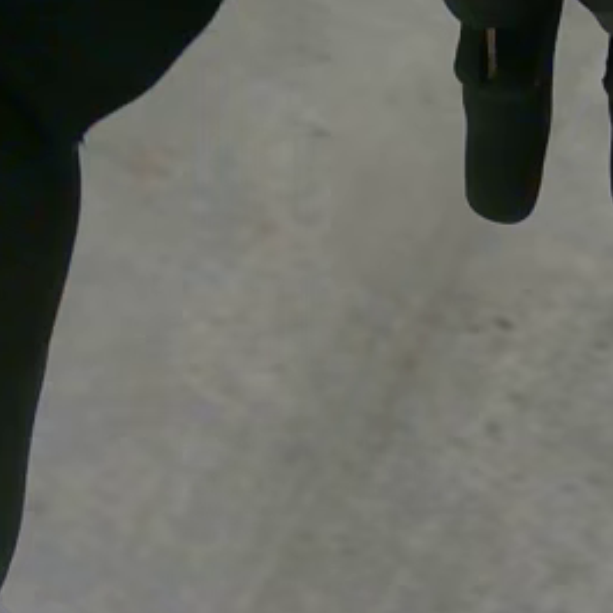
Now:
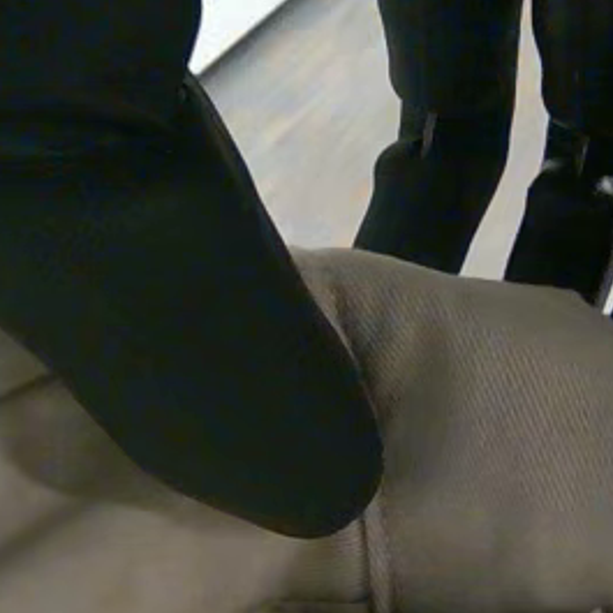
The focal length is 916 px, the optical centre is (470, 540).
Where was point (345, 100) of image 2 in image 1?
out of view
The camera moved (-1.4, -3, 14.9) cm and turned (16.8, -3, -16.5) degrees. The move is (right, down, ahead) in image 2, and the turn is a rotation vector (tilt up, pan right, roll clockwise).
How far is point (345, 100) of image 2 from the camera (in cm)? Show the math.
Same point in image 1: out of view, so can't triangulate
Estimated depth ~ 78.6 cm
